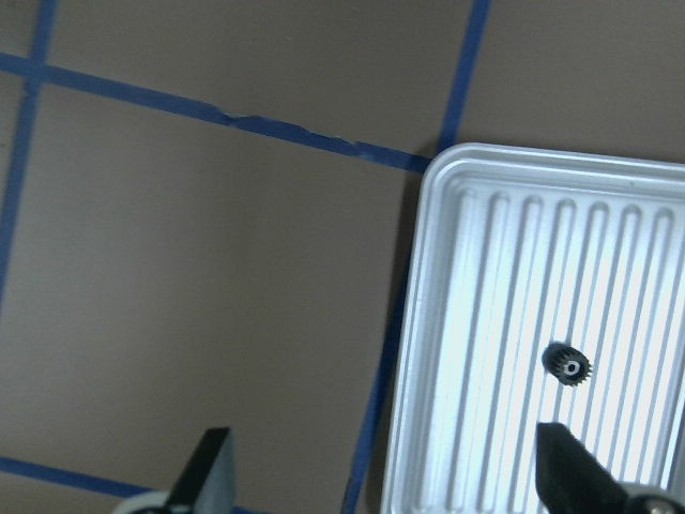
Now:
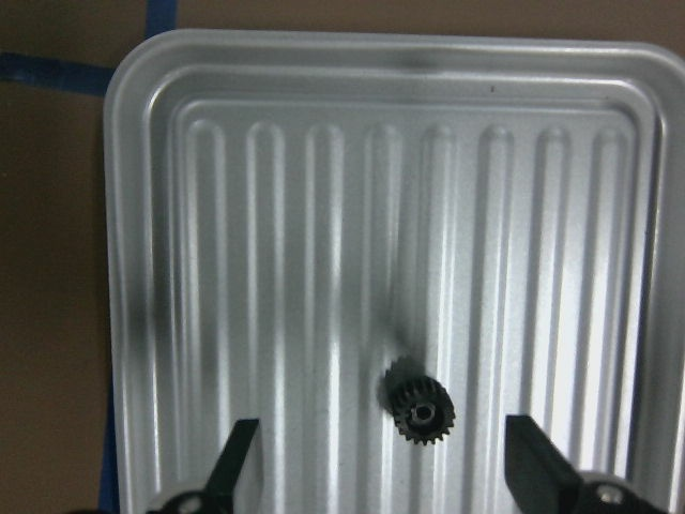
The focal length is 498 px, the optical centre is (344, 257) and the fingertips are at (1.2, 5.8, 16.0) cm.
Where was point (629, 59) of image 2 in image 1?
out of view
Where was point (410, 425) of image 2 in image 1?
[564, 374]
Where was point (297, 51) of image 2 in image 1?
[528, 157]
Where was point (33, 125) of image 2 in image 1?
[368, 184]
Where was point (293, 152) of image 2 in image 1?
[517, 211]
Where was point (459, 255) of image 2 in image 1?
[601, 277]
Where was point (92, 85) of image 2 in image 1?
[403, 163]
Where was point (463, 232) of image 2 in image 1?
[605, 264]
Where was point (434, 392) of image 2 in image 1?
[578, 356]
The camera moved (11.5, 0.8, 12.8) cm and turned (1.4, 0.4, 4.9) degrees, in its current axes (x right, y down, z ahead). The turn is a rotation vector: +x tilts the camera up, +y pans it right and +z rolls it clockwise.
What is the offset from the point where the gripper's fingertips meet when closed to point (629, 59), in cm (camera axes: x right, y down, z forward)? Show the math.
In image 1: out of view, so can't triangulate
Depth ≈ 16.9 cm
Right of the camera = (x - centre x) * depth / focal length = (629 - 344) * 16.9 / 498 = 9.7 cm
Down from the camera = (y - centre y) * depth / focal length = (59 - 257) * 16.9 / 498 = -6.7 cm
Offset = (right, down, depth) - fingertips = (9.7, -6.7, 16.9) - (1.2, 5.8, 16.0) = (8.5, -12.5, 0.9) cm
Between the fingers? no
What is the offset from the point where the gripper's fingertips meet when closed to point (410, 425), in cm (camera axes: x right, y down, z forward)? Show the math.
In image 1: (564, 374)
Lens distortion: small
Corrected for the turn = (564, 374) rotated by (-1.4, -0.4, -4.9) degrees = (571, 367)
Disparity in x = 571 - 410 = 161 px
Pixels from centre = 571 - 344 = 227 px
Depth = (focal length * move right - pixels from centre * move ahead) / disparity = (498 * 11.5 - 227 * 12.8) / 161 = (5727 - 2905.6) / 161 = 2821.4 / 161 = 17.5 cm
Right of the camera = (x - centre x) * depth / focal length = (410 - 344) * 17.5 / 498 = 2.3 cm
Down from the camera = (y - centre y) * depth / focal length = (425 - 257) * 17.5 / 498 = 5.9 cm
Offset = (right, down, depth) - fingertips = (2.3, 5.9, 17.5) - (1.2, 5.8, 16.0) = (1.1, 0.1, 1.5) cm
Between the fingers? maybe
